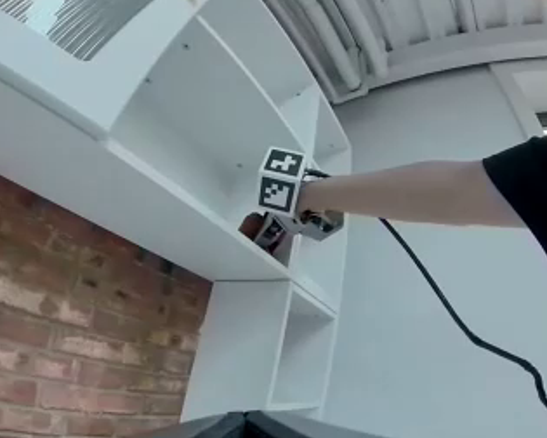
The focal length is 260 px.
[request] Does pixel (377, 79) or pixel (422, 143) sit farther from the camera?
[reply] pixel (377, 79)
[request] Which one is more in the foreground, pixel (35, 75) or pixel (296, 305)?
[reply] pixel (35, 75)
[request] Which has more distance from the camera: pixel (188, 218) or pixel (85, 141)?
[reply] pixel (188, 218)
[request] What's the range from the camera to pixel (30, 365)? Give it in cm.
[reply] 31.5
